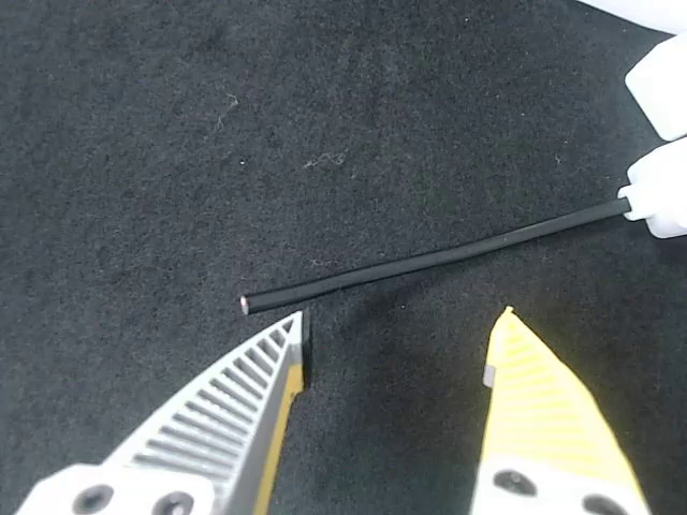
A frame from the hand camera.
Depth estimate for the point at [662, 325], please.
roughly 15.8 centimeters
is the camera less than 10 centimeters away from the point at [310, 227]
no
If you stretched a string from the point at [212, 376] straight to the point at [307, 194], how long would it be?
roughly 8.3 centimeters
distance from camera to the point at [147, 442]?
roughly 8.4 centimeters
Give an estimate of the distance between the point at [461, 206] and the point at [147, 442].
roughly 12.2 centimeters
